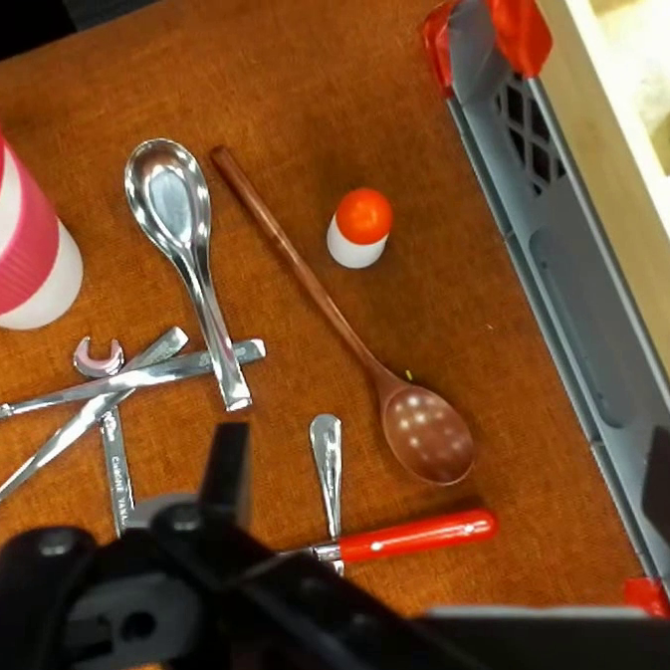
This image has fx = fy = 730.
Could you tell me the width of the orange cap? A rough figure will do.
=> 3 cm.
